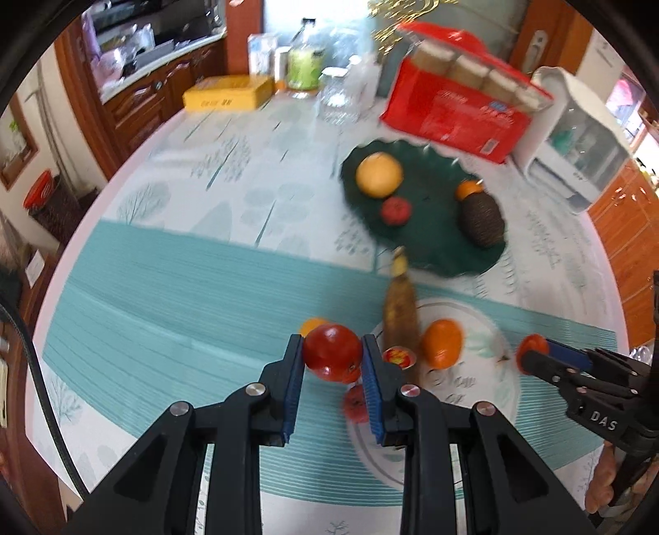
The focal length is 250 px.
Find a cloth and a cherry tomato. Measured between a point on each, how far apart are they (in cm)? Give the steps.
Cloth: at (173, 313), depth ≈ 21.8 cm
Cherry tomato: at (332, 353), depth ≈ 10.7 cm
Difference in the image plane ≈ 15.6 cm
Depth difference = 21.8 - 10.7 = 11.1 cm
Distance = √(difference in the image plane² + depth difference²) = √(15.6² + 11.1²) = 19.1 cm
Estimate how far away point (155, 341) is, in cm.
20.3
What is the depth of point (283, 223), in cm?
28.0
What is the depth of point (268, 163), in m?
0.328
